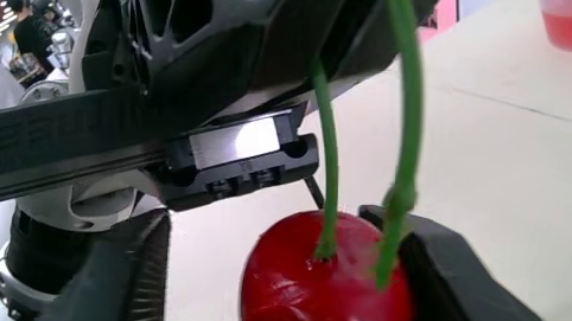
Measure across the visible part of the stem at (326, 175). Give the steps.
Actual size ≈ 2.7 cm
Endpoints: (326, 75), (327, 258)
Apparent size = √((327 − 326)² + (258 − 75)²) = 183 px
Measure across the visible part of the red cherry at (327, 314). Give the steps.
Actual size ≈ 2.5 cm
Endpoints: (241, 314), (412, 314)
Apparent size = 412 − 241 = 171 px
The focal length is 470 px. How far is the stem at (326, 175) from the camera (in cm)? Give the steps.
Depth = focal length × actual size ÷ apparent size = 470 × 2.7 ÷ 183 = 6.9 cm
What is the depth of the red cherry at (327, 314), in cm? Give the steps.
Depth = focal length × actual size ÷ apparent size = 470 × 2.5 ÷ 171 = 6.9 cm
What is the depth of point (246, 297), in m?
0.07
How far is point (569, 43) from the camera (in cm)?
45.5
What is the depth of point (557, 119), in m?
0.39
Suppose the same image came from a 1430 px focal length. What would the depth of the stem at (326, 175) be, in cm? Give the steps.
Depth = focal length × actual size ÷ apparent size = 1430 × 2.7 ÷ 183 = 21.1 cm
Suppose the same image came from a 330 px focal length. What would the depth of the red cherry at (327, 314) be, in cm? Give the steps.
Depth = focal length × actual size ÷ apparent size = 330 × 2.5 ÷ 171 = 4.8 cm
